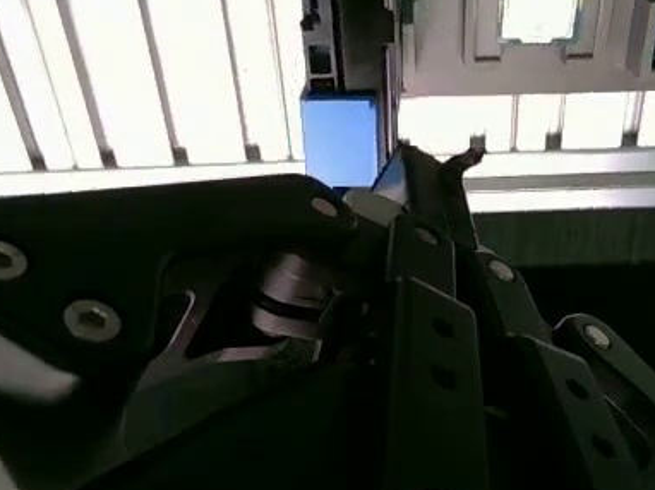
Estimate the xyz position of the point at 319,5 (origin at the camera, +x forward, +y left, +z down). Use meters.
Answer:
(0.170, 0.002, -0.060)

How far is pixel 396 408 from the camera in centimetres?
7.4

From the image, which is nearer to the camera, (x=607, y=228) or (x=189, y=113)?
(x=189, y=113)

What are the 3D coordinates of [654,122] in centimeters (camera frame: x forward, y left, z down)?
(33.5, -16.7, -6.3)

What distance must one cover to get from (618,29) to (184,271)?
27.7 cm

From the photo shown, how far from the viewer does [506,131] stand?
0.346m

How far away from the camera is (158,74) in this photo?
34.7cm

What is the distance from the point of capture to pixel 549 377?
0.296 feet

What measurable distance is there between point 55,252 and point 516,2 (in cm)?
26.4

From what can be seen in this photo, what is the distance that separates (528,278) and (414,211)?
1270mm

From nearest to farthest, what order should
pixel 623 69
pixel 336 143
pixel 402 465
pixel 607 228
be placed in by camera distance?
pixel 402 465 < pixel 336 143 < pixel 623 69 < pixel 607 228

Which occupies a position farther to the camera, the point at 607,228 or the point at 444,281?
the point at 607,228

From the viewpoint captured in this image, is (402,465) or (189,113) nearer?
(402,465)

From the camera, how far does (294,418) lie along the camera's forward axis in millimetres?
78

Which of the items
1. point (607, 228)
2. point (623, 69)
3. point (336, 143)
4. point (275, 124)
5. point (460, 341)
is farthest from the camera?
point (607, 228)

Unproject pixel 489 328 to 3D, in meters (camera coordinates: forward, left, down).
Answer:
(0.109, -0.026, 0.013)

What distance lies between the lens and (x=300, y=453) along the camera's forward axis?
0.074m

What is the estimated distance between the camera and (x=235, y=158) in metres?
0.368

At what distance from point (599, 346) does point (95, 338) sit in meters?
0.080

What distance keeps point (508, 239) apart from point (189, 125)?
1.061 metres

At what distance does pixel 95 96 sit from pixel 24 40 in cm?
4.1

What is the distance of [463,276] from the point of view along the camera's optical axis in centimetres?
12.3

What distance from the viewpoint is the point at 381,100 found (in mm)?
182
